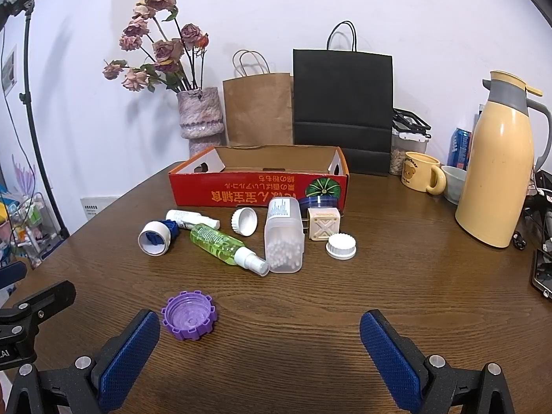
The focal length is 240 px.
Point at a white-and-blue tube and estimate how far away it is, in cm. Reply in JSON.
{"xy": [156, 238], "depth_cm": 32.9}
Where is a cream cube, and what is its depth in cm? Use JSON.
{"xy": [324, 223], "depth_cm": 31.8}
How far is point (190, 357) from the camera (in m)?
0.20
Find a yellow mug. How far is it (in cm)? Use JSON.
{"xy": [419, 172], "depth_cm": 45.3}
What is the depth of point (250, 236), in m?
0.35
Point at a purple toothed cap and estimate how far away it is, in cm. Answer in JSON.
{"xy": [188, 315], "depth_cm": 22.2}
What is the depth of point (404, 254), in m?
0.29
